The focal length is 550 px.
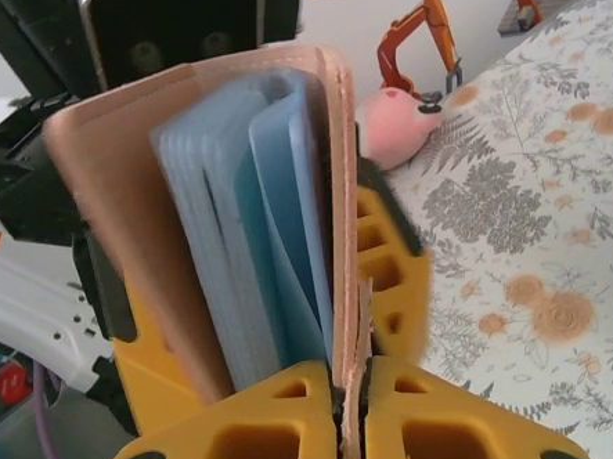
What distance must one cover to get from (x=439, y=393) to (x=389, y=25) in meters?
0.718

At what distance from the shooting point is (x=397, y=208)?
163mm

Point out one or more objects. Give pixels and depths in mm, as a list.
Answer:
- card holder (249, 232): 87 mm

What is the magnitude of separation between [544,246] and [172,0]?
408 millimetres

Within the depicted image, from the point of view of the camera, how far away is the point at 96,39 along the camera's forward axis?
0.136 metres

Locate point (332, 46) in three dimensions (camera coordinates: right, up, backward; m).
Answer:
(0.035, 0.246, -0.716)

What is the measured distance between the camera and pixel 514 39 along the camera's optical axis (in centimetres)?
77.9

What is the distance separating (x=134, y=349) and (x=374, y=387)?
2.73 inches

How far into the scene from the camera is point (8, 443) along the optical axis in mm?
780

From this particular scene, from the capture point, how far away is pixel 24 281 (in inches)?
17.09

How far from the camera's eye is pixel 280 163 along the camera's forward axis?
8.3cm

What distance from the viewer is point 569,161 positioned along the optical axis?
1.645ft

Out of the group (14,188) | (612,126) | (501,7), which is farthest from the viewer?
(501,7)

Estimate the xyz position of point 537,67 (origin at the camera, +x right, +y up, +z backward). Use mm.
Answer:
(281, 197, -630)

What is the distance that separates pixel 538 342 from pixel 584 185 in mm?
161

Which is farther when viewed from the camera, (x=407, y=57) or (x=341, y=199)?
(x=407, y=57)

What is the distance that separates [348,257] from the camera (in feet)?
0.264

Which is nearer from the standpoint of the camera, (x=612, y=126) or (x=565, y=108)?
(x=612, y=126)
